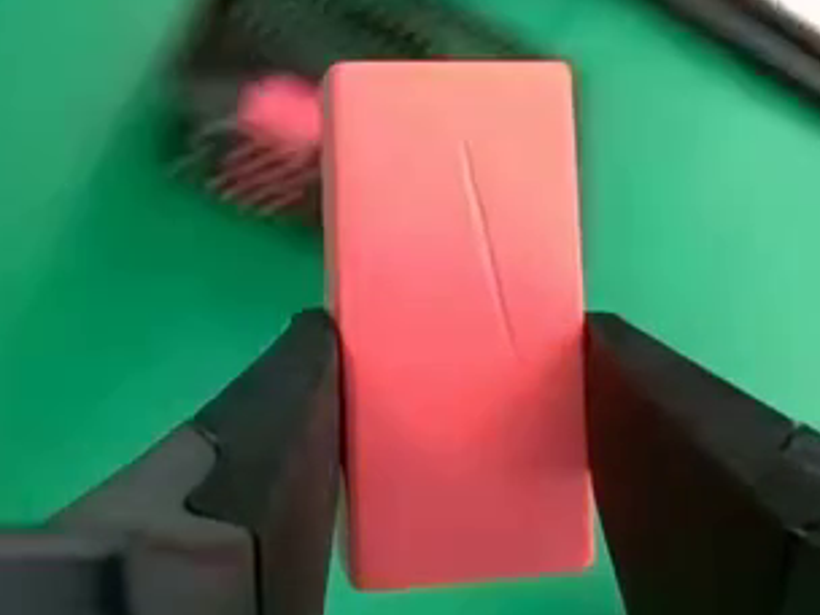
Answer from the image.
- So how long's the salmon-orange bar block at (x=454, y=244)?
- Best guess, 2.2 inches.
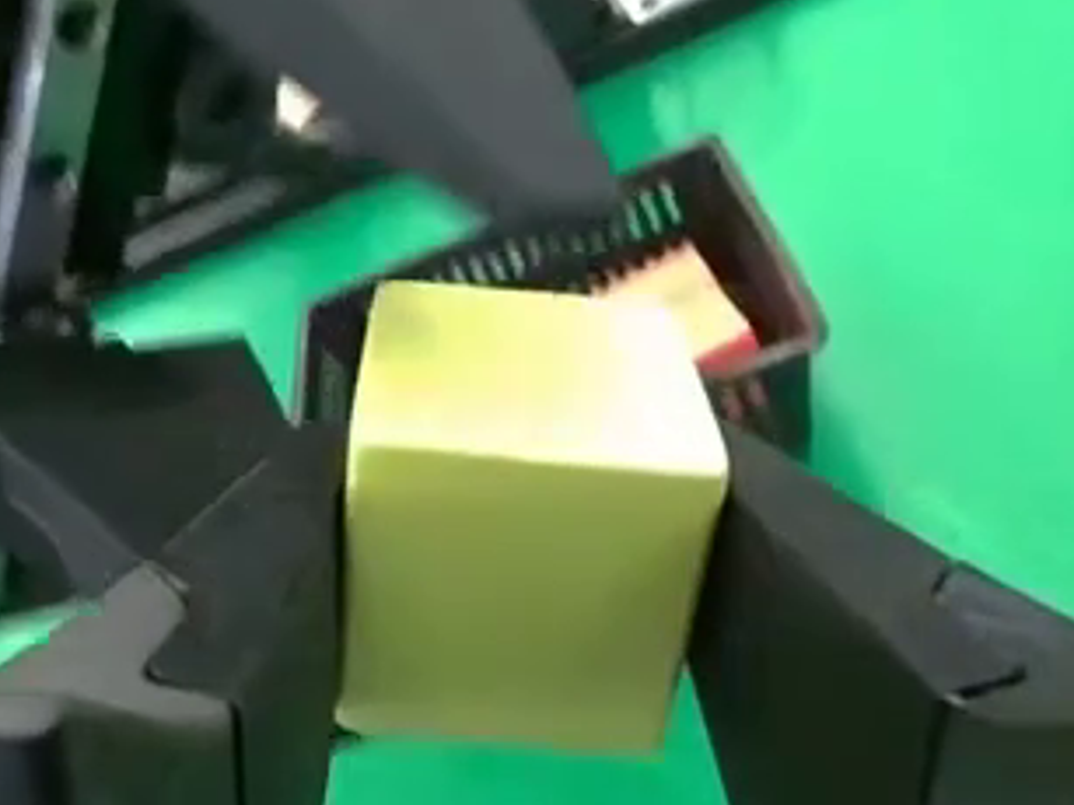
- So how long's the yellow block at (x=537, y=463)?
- Best guess, 1.5 inches.
